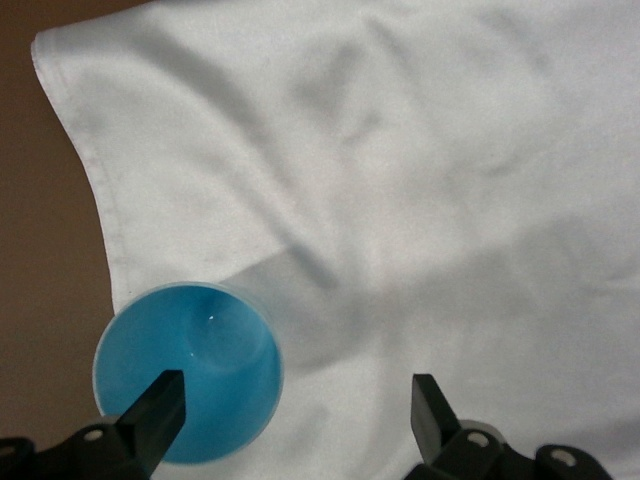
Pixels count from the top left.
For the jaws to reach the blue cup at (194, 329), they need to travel 0.07 metres to the left, 0.00 metres up and 0.07 metres forward.
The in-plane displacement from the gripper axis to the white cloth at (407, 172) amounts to 0.06 metres to the right and 0.10 metres up.
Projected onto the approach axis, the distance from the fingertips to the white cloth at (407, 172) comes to 0.08 metres.
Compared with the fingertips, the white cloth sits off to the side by 0.06 metres to the right.
